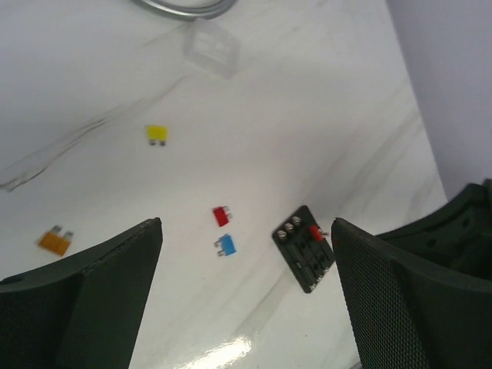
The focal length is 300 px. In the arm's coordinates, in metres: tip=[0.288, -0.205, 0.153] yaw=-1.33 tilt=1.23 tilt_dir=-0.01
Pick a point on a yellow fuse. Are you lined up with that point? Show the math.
Yellow fuse: pixel (156, 132)
Going straight down, the gripper lands at: (143, 242)
Offset right in the image ≈ 0.002 m
Offset up in the image ≈ 0.106 m
Image right, in the arm's axes = (cos(yaw), sin(yaw)) = (cos(-1.33), sin(-1.33)) = (0.238, -0.971)
Image up, in the arm's axes = (-sin(yaw), cos(yaw)) = (0.971, 0.238)
Move = offset right × image right + offset up × image up = 0.002 × (0.238, -0.971) + 0.106 × (0.971, 0.238) = (0.103, 0.023) m
New position = tip + move = (0.288, -0.205) + (0.103, 0.023) = (0.391, -0.182) m
Length of the move = √(0.103² + 0.023²) = 0.106 m
Lined up (within 0.02 m)? 0.106 ≥ 0.02, so no
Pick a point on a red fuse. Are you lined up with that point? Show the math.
Red fuse: pixel (223, 215)
Going straight down, the gripper lands at: (143, 242)
Offset right in the image ≈ 0.079 m
Offset up in the image ≈ 0.031 m
Image right, in the arm's axes = (cos(yaw), sin(yaw)) = (cos(-1.33), sin(-1.33)) = (0.238, -0.971)
Image up, in the arm's axes = (-sin(yaw), cos(yaw)) = (0.971, 0.238)
Move = offset right × image right + offset up × image up = 0.079 × (0.238, -0.971) + 0.031 × (0.971, 0.238) = (0.049, -0.069) m
New position = tip + move = (0.288, -0.205) + (0.049, -0.069) = (0.337, -0.274) m
Length of the move = √(0.049² + (-0.069)²) = 0.085 m
Lined up (within 0.02 m)? 0.085 ≥ 0.02, so no
